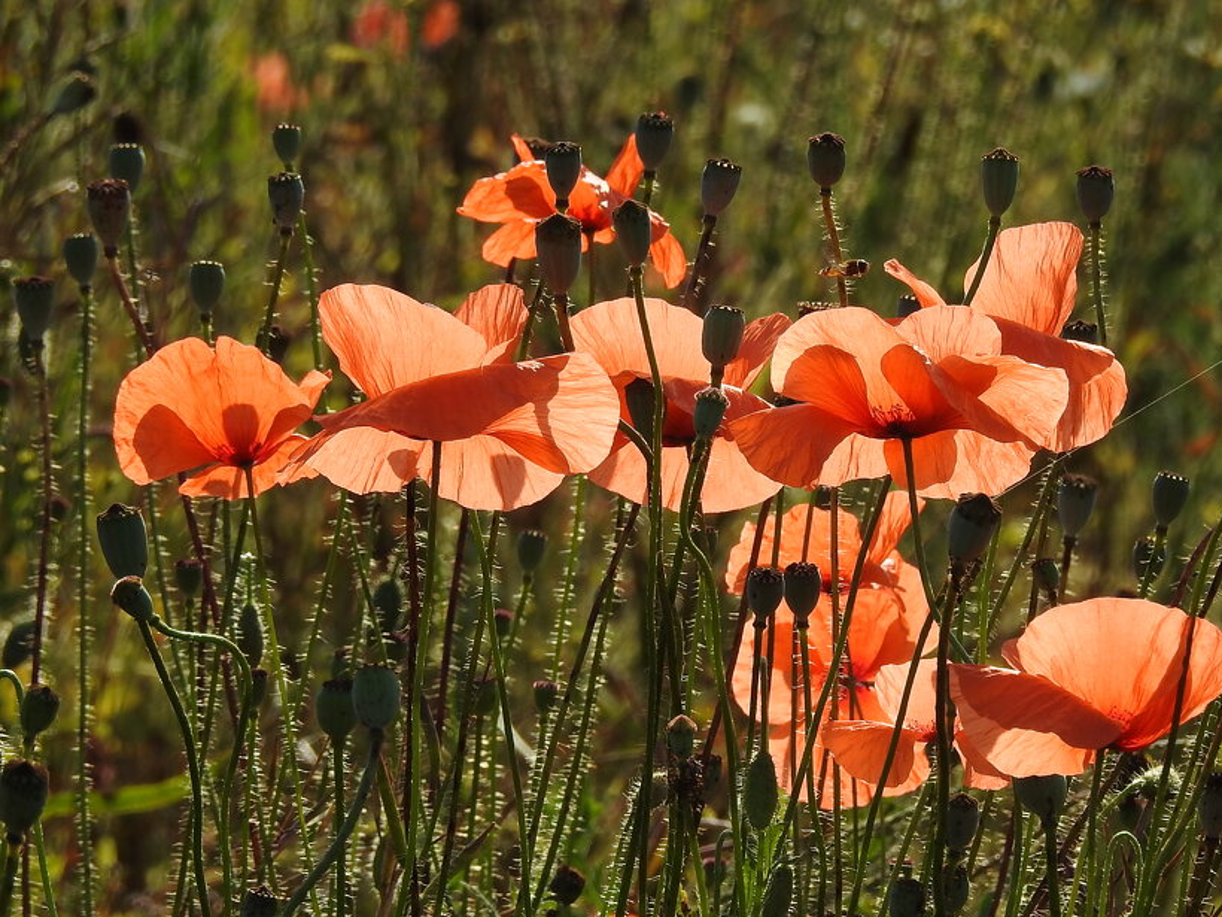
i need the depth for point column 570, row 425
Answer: 629 mm.
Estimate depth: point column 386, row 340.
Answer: 647 mm.
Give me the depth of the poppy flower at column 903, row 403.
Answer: 645 mm.
